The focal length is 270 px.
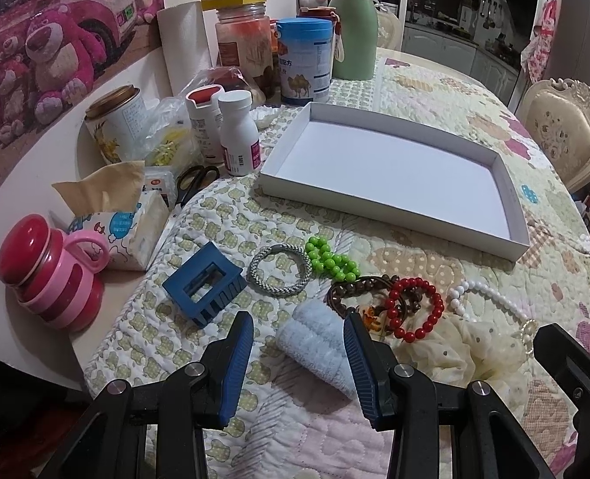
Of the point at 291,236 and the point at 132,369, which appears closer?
the point at 132,369

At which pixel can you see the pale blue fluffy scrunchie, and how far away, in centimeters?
(316, 347), 17.9 centimeters

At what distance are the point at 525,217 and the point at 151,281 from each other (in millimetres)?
514

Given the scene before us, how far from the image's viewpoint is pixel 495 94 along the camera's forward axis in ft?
6.275

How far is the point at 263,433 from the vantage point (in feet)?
0.554

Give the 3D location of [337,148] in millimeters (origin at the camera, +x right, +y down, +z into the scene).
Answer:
(62, -135, 376)

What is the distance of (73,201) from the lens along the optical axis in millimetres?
238

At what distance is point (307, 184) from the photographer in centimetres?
28.1

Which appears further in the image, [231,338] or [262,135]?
[262,135]

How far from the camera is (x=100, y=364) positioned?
194 millimetres

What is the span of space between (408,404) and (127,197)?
1.005 ft

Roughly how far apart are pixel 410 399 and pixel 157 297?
9.86 inches

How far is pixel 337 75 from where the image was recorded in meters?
0.570

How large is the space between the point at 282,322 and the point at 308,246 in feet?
0.265

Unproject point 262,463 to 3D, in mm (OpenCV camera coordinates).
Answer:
(-26, 172, 153)

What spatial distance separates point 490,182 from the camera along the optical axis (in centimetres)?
33.7

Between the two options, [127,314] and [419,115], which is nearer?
[127,314]

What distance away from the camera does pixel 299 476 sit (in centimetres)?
14.6
